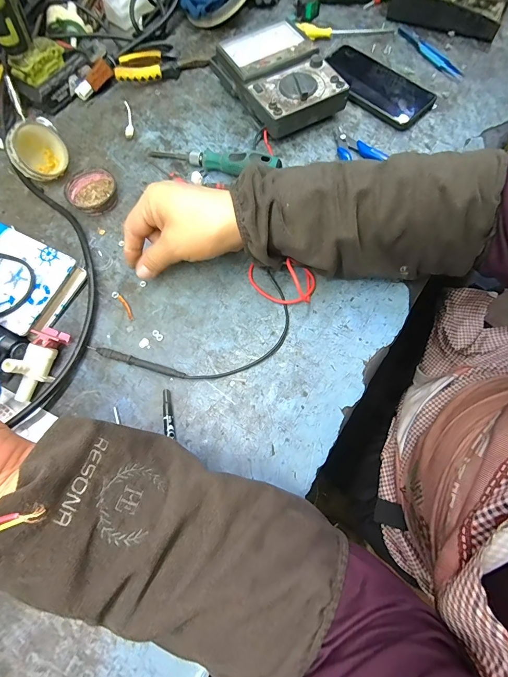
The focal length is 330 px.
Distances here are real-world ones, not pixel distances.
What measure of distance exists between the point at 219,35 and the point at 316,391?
58.2 cm

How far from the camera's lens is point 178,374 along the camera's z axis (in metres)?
0.329

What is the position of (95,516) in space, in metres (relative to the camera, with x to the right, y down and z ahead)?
(-0.091, 0.102, 0.186)

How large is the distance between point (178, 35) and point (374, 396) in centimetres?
66.5

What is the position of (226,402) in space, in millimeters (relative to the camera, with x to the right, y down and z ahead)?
(-27, 64, 323)

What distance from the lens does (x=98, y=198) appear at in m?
0.415

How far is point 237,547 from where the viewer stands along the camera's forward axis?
0.209 metres

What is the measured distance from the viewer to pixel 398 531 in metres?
0.464

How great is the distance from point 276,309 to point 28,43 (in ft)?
1.580

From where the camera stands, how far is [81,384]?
0.339 m

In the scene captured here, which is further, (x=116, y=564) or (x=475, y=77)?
(x=475, y=77)

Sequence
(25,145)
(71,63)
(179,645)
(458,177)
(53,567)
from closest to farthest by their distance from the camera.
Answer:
1. (53,567)
2. (179,645)
3. (458,177)
4. (25,145)
5. (71,63)

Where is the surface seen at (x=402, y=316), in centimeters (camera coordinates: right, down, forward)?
(15.5, -2.3, 33.9)

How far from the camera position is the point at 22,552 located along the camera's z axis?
0.171 meters

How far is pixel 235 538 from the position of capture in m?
0.214

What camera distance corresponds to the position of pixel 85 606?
0.179 m

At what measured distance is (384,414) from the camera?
0.539 metres

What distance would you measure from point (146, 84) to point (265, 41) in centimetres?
18.2

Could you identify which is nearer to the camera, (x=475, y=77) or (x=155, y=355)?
(x=155, y=355)

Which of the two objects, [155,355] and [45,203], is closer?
[155,355]

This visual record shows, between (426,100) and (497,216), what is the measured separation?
0.930ft

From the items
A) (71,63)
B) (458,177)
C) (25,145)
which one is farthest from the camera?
(71,63)

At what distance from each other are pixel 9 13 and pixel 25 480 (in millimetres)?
546
